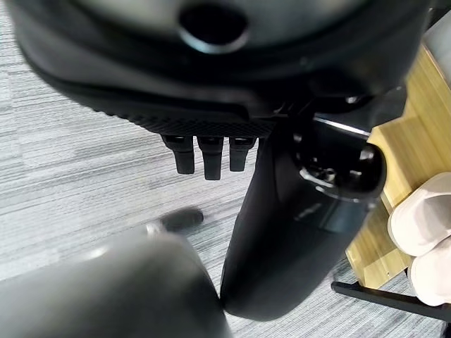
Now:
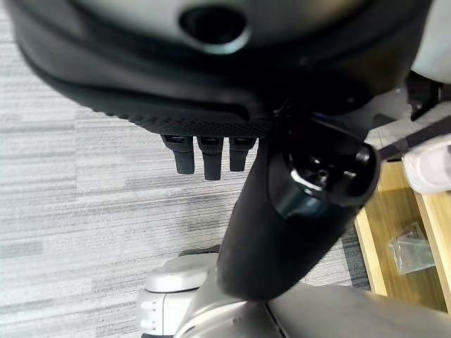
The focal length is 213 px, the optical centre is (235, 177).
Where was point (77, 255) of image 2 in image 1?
[37, 229]
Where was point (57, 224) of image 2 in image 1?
[10, 202]
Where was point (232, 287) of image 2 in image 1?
on the gripper
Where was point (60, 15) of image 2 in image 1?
on the gripper
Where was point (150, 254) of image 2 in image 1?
[114, 216]
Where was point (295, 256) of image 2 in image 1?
on the gripper
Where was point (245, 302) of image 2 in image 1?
hidden
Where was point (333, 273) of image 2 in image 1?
hidden
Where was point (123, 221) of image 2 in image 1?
[80, 189]
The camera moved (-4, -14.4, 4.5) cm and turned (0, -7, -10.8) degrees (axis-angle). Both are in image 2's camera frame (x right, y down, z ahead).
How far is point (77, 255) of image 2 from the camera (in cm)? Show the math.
In image 1: (37, 229)
Lens distortion: small
Corrected for the turn = (37, 229) rotated by (0, 7, 10.8) degrees = (75, 192)
Parallax in y = 192 - 255 = -63 px
Pixels from centre = 192 - 177 = 15 px
Depth = (focal length × move down - pixels from centre × move ahead) / parallax = (213 × (-14.4) - 15 × 4.5) / (-63) = (-3067.2 - 67.5) / (-63) = -3134.7 / (-63) = 49.8 cm
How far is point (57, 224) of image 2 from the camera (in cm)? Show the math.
In image 1: (10, 202)
Lens distortion: small
Corrected for the turn = (10, 202) rotated by (0, 7, 10.8) degrees = (58, 164)
Parallax in y = 164 - 224 = -60 px
Pixels from centre = 164 - 177 = -13 px
Depth = (focal length × move down - pixels from centre × move ahead) / parallax = (213 × (-14.4) - (-13) × 4.5) / (-60) = (-3067.2 - (-58.5)) / (-60) = -3008.7 / (-60) = 50.1 cm
